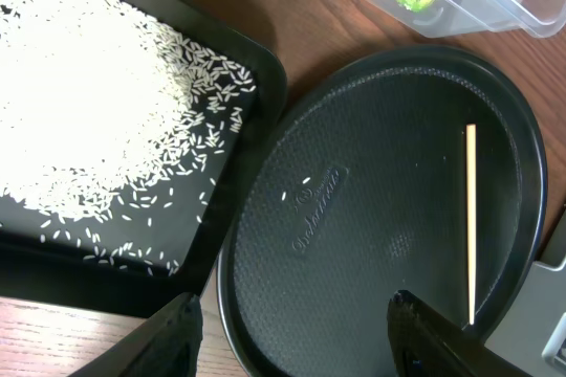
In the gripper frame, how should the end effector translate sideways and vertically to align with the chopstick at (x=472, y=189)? right: 18.2 centimetres and down: 8.1 centimetres
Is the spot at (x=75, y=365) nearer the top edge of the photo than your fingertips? no
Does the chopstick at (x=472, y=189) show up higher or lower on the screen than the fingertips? higher
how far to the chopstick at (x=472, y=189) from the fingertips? 31.5 centimetres
